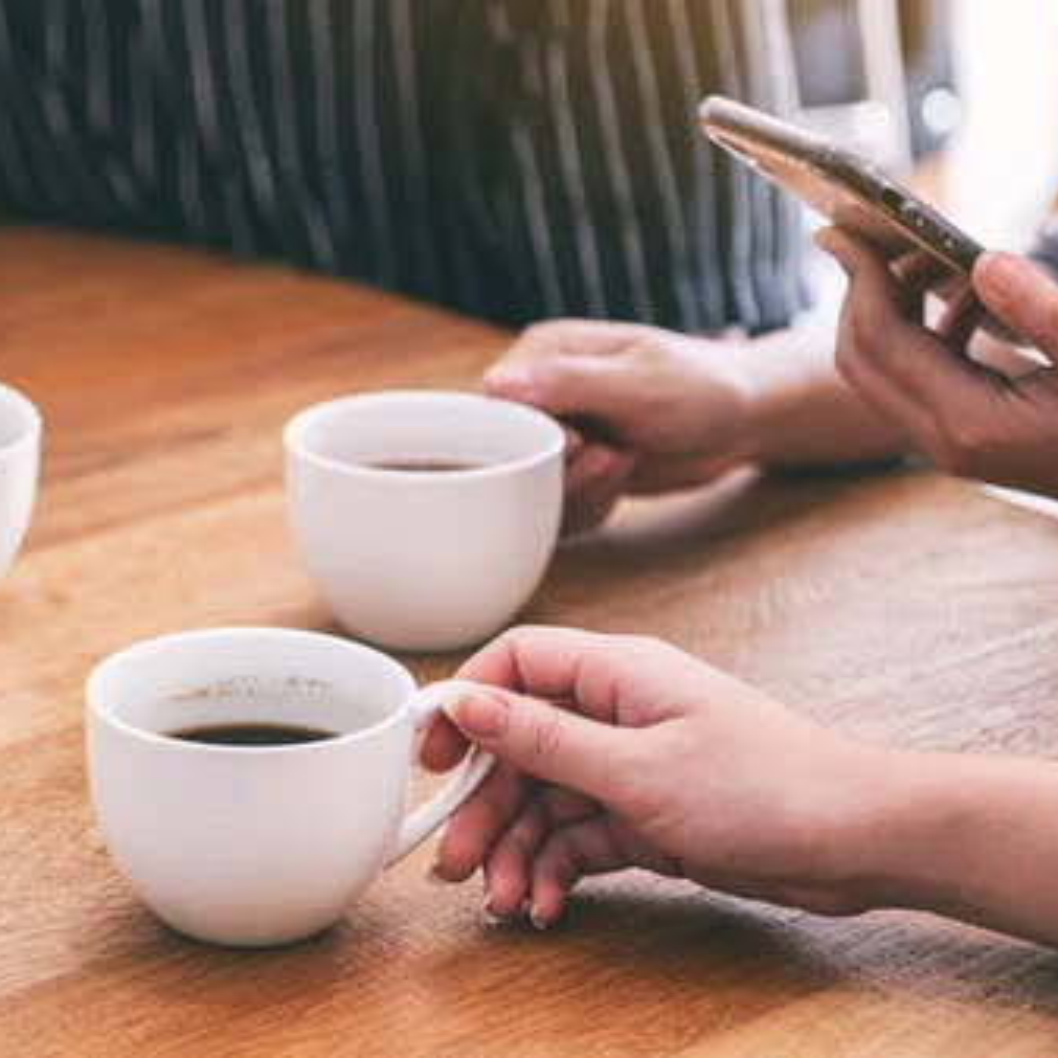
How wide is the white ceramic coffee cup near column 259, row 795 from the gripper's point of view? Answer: 0.082 m.
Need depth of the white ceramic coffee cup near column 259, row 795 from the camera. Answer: 0.947 m.
